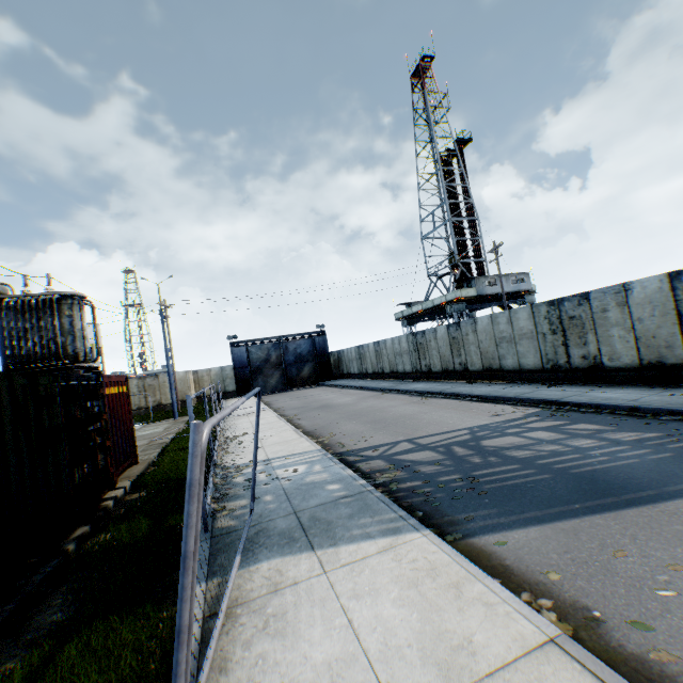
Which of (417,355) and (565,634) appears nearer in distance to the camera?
(565,634)

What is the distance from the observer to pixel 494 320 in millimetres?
16969

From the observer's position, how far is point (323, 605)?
3.43m

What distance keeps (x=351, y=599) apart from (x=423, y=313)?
37054 millimetres

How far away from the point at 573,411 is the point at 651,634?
8.46 m

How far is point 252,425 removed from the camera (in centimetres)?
1588

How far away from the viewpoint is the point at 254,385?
3812 cm

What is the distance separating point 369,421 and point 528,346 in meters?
8.03

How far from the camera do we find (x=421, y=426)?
11234 millimetres

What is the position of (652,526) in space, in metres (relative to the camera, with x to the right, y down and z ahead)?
(3.79, 2.26, 4.16)

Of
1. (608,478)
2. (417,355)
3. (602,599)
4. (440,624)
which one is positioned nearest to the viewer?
(440,624)

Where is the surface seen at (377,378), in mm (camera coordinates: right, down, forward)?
(3263, 3361, 31172)

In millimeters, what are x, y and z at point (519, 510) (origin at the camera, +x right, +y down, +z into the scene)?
(2612, 2486, 5020)

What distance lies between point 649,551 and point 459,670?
2790 millimetres

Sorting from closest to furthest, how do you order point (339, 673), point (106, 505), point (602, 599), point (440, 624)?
point (339, 673) → point (440, 624) → point (602, 599) → point (106, 505)

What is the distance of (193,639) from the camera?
3.25 meters

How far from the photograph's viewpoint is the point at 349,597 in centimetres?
349

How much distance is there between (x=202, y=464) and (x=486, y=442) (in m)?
7.92

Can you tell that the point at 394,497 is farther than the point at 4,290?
No

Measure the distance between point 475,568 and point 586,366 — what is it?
12.3 meters

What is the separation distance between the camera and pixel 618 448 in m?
6.74

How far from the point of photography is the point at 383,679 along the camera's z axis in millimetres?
2557

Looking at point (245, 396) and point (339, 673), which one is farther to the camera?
point (245, 396)
